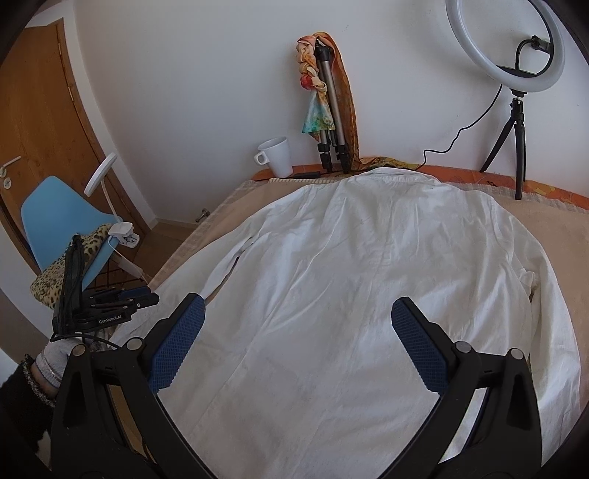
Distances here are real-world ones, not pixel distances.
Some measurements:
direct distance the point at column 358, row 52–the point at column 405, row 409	23 in
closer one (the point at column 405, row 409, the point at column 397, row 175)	the point at column 405, row 409
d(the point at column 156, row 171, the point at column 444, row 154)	52 in
